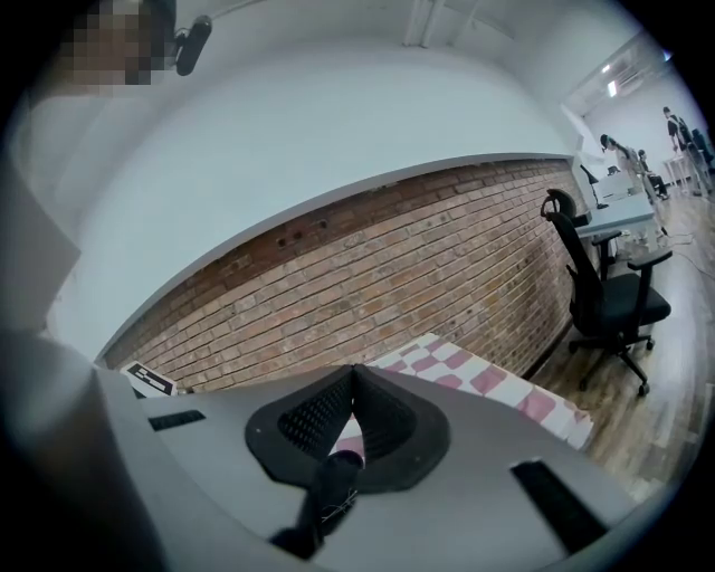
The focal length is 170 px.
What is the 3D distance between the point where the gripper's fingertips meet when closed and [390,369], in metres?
0.531

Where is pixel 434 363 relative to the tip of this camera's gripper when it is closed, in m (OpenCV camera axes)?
(0.245, 0.199, 0.375)

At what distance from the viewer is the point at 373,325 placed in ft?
2.265

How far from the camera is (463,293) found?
725mm

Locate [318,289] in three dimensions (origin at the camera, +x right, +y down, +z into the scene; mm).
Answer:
(-162, 23, 679)

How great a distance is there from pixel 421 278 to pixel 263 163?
0.818 m

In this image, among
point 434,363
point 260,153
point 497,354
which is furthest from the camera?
point 497,354

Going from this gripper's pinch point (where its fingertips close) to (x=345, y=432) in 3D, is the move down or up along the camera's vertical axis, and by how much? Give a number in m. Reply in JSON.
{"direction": "down", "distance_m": 0.325}

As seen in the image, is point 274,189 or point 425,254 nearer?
point 274,189

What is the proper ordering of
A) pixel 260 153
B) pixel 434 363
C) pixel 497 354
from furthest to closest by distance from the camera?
pixel 497 354, pixel 260 153, pixel 434 363

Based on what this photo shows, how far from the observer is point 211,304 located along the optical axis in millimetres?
641

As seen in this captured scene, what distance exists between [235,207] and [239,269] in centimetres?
26.8

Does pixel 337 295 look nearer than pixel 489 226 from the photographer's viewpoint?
Yes

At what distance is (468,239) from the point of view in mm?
735

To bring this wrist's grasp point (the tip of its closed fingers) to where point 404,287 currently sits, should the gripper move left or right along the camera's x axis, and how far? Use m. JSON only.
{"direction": "right", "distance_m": 0.203}

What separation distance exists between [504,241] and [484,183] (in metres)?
0.353

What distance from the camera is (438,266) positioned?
71.8 cm

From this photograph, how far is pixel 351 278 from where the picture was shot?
68.9 cm

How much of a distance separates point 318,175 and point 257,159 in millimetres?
289

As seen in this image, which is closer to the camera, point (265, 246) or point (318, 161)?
point (318, 161)

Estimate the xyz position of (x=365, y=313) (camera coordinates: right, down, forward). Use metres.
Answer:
(0.029, 0.120, 0.689)

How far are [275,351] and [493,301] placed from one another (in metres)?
1.076

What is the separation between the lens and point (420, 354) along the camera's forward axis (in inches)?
22.26

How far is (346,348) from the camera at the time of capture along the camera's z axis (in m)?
0.680

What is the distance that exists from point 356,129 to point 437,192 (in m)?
0.473

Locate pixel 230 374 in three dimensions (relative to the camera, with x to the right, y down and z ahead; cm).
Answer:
(-61.1, 43.3, 63.7)

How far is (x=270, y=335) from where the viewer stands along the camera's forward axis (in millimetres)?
659
